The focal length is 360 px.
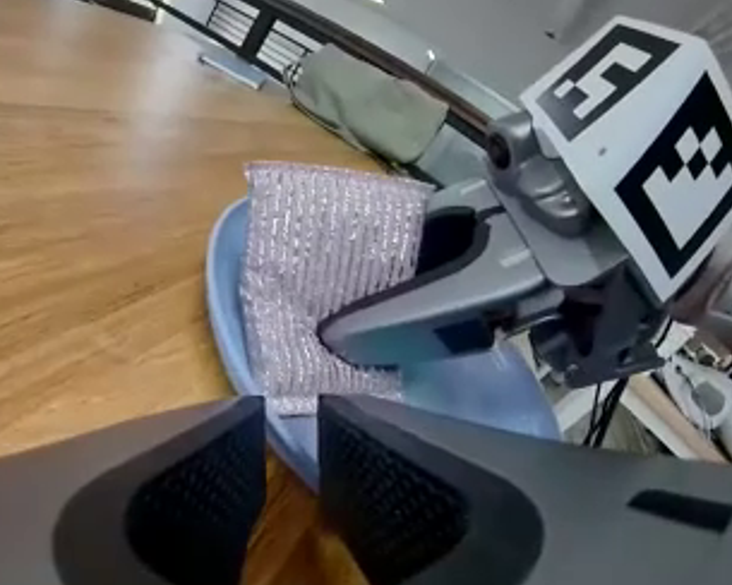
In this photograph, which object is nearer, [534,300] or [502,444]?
[502,444]

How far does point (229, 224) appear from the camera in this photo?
0.178 metres

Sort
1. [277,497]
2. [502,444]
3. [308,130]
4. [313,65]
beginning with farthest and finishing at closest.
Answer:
1. [313,65]
2. [308,130]
3. [277,497]
4. [502,444]

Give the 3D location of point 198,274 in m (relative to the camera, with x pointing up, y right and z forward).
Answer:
(0.008, -0.091, 0.184)

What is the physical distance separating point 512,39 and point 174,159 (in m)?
6.234

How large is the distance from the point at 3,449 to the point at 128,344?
6.3 centimetres

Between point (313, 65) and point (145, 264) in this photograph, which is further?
point (313, 65)

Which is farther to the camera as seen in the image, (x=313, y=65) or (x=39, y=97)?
(x=313, y=65)

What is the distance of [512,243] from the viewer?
0.484 ft

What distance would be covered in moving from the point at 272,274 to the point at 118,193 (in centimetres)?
12.2

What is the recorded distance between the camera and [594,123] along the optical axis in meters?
0.107

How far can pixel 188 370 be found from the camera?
0.141 metres

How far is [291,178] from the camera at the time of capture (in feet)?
0.486

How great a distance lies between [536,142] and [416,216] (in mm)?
63

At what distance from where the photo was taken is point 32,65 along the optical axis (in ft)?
0.665

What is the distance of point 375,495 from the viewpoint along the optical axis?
0.091m

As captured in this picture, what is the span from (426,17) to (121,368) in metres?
6.338

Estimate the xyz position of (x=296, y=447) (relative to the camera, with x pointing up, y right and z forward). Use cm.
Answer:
(-5.7, -2.4, 12.9)

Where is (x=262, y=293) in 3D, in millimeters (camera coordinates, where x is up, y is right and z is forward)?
(-1, -46, 159)

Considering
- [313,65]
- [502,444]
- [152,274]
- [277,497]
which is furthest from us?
[313,65]

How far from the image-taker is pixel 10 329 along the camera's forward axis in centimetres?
9.5

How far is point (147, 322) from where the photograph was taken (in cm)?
14.2

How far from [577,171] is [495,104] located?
20.943ft
